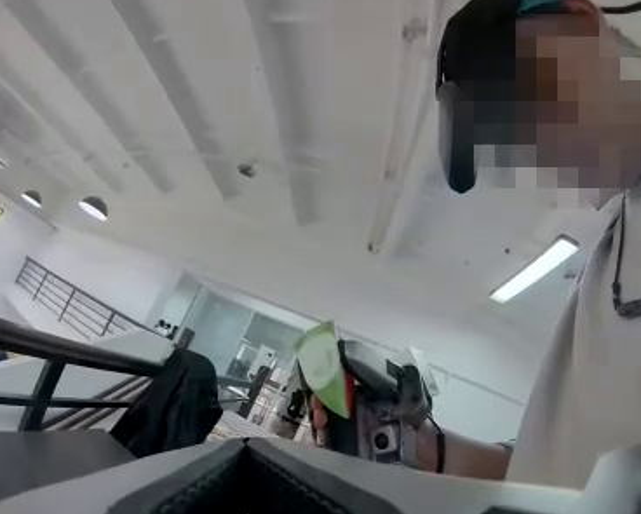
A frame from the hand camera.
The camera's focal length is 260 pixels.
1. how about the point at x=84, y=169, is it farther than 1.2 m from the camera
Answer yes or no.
Yes.
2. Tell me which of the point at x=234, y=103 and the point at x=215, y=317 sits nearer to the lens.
The point at x=234, y=103.
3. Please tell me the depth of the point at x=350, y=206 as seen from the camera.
2.7 m.
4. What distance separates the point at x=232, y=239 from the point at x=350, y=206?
1.6 m.
